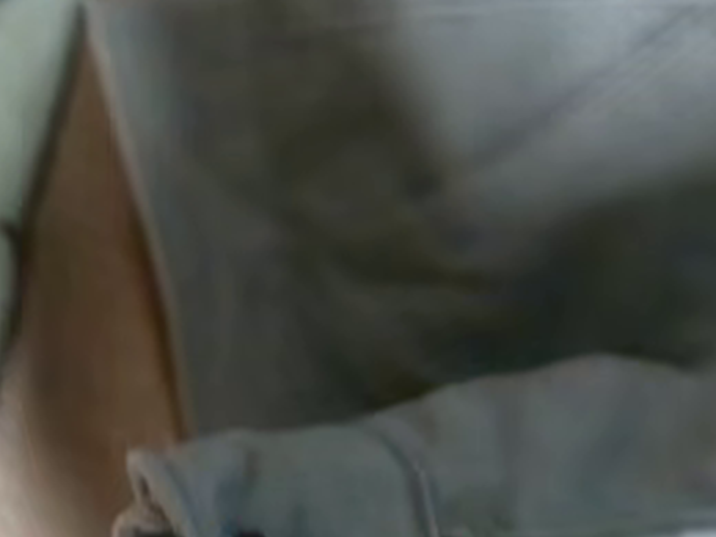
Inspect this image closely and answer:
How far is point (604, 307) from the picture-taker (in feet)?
0.889

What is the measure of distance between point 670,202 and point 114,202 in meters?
0.166

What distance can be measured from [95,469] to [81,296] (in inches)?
1.68

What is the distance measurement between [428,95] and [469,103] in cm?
1.3

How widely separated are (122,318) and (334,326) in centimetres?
5.6

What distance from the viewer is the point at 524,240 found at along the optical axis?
26.5 cm

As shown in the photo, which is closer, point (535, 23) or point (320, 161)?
point (320, 161)

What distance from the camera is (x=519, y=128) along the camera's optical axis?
26.8cm

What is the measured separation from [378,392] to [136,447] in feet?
0.216

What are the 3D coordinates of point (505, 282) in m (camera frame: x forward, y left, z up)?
(0.261, -0.040, -0.004)

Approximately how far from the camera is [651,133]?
0.933ft

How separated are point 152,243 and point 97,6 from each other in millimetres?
62

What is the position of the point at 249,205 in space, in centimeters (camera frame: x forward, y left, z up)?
(23.4, 2.9, 1.7)

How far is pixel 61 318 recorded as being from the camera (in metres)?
0.212

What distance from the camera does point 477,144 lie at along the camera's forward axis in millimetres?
263

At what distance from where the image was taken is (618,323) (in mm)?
272

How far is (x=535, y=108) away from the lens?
27.1 cm

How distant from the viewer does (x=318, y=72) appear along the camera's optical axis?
246mm

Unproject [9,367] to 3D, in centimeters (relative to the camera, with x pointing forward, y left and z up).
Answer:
(20.6, 8.4, -2.4)
